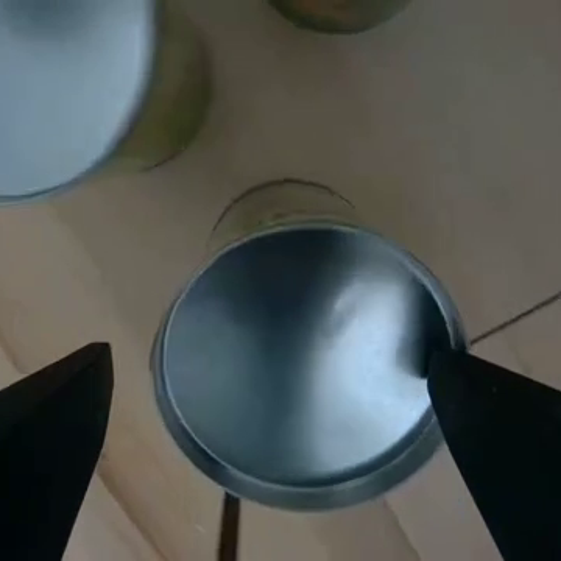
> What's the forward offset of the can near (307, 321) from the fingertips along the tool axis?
6 mm.
